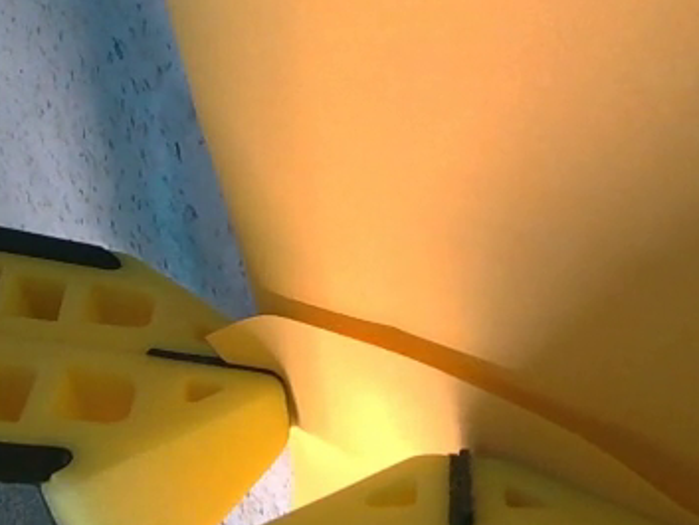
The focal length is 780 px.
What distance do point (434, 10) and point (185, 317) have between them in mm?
76

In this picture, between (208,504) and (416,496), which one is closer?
(416,496)

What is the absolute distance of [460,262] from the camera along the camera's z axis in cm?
8.5

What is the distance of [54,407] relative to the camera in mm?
113

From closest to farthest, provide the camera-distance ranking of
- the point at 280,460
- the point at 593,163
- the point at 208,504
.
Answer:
the point at 593,163, the point at 208,504, the point at 280,460

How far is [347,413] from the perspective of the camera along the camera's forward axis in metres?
0.117

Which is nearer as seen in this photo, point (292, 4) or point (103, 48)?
point (292, 4)

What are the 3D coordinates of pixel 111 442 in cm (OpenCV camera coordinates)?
(-3.1, 2.4, 10.9)

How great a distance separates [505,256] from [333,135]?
32 mm

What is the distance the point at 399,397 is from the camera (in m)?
0.104

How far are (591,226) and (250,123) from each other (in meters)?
0.065

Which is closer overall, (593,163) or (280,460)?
(593,163)

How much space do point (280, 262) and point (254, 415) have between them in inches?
0.94

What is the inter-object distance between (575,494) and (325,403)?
0.169 feet

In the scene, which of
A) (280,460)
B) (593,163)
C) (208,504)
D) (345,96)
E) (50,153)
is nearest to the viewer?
(593,163)

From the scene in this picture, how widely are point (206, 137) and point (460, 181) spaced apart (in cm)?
6.7

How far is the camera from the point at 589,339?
0.072m

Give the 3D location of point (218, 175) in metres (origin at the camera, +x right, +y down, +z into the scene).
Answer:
(-0.022, -0.015, 0.135)

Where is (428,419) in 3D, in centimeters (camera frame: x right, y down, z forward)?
(1.0, 2.0, 9.9)

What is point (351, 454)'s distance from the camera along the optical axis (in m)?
0.121

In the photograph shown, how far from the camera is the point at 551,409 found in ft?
0.261

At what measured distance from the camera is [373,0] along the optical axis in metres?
0.084

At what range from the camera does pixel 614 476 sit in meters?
0.075
